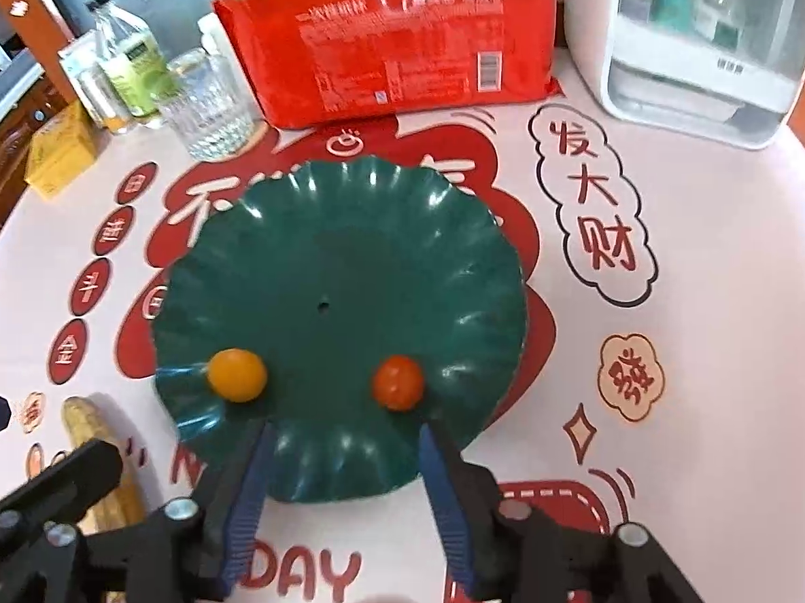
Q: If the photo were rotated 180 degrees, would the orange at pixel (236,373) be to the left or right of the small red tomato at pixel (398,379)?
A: right
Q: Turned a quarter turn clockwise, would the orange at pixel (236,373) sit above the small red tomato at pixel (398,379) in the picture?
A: yes
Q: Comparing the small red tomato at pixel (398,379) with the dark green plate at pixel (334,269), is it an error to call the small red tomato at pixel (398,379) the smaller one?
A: no
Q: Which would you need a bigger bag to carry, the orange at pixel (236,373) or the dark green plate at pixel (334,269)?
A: the dark green plate
